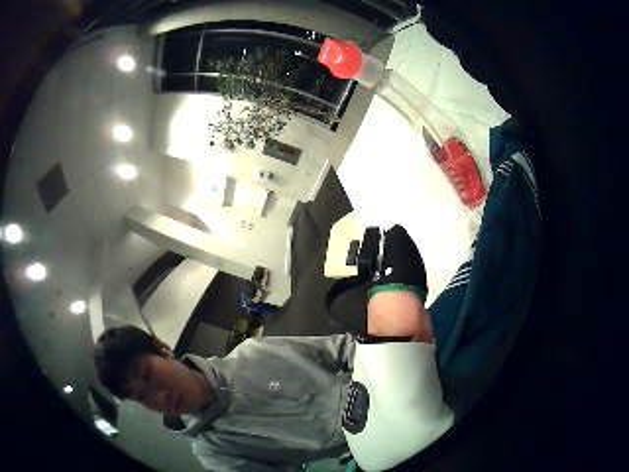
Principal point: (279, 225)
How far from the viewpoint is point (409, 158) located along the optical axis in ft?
0.85

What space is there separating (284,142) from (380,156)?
2447 millimetres

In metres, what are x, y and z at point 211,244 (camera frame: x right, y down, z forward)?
(-1.408, 0.404, 3.000)

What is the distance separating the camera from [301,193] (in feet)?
10.10

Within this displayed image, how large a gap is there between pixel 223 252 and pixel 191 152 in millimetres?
2198

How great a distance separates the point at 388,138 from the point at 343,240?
0.76m

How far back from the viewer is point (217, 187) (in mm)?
3384

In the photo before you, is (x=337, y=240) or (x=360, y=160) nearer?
(x=360, y=160)

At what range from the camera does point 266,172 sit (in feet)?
9.27

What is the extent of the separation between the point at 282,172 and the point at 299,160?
1.337 ft

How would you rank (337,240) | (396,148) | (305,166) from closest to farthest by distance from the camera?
(396,148) < (337,240) < (305,166)

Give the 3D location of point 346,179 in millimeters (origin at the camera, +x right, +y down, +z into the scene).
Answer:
(270, -181, 561)

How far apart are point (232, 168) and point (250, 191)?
69.1 cm

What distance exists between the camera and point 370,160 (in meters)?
0.42

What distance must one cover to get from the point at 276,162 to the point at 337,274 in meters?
2.36

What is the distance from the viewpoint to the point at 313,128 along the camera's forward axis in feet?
7.40

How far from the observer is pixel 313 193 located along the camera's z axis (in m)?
3.00

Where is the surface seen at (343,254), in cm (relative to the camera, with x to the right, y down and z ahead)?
(42.1, 19.2, 94.8)

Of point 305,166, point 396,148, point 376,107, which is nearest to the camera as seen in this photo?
point 396,148

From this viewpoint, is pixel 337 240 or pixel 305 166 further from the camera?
pixel 305 166

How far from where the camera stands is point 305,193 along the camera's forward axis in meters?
3.07

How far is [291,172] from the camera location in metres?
2.81

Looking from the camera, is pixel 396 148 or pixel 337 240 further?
pixel 337 240
